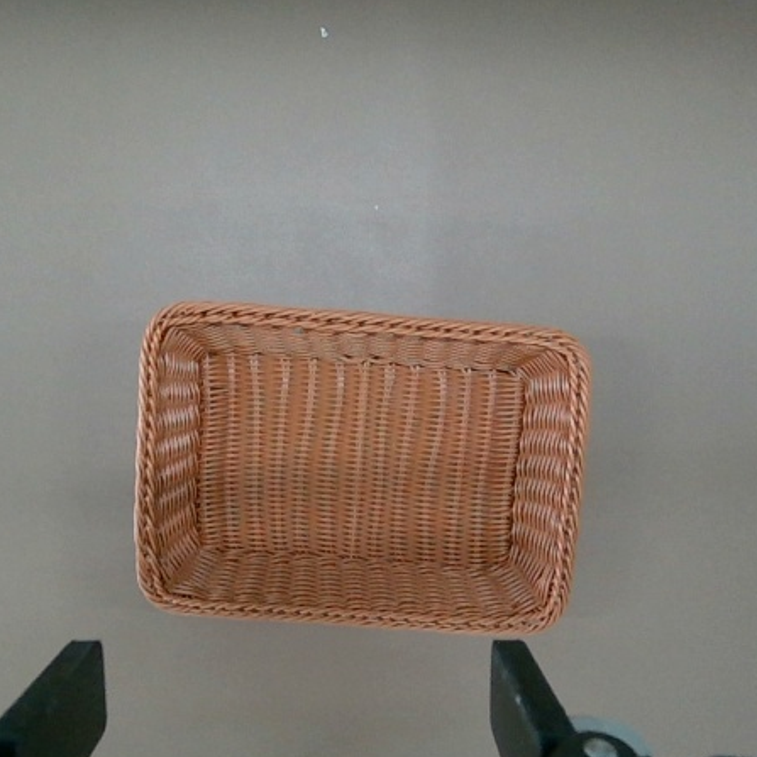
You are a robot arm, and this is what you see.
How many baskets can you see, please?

One basket

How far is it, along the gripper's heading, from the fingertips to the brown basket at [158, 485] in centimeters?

34.6

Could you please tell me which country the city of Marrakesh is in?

Morocco

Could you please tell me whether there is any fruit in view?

No, there is no fruit in view.

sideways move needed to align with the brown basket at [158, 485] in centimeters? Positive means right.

-13.2

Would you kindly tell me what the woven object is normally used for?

Holding or carrying things

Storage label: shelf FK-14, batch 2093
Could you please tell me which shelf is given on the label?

Shelf FK-14

